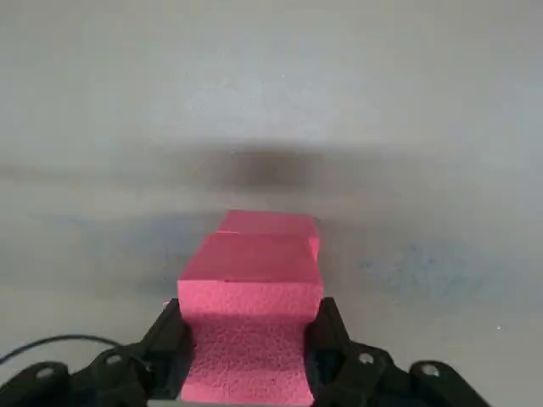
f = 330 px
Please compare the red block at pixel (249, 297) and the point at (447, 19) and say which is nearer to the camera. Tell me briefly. The red block at pixel (249, 297) is the nearer one.
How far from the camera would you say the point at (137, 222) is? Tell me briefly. I'd say 0.250 metres.
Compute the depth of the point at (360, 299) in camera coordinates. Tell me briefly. Approximately 0.264 metres.
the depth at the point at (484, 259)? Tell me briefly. Roughly 0.258 metres.
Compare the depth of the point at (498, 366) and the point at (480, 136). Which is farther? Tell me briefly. The farther one is the point at (498, 366).
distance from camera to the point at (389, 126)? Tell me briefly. 0.237 metres.
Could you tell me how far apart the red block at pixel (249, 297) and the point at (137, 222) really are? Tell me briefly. ~0.165 metres
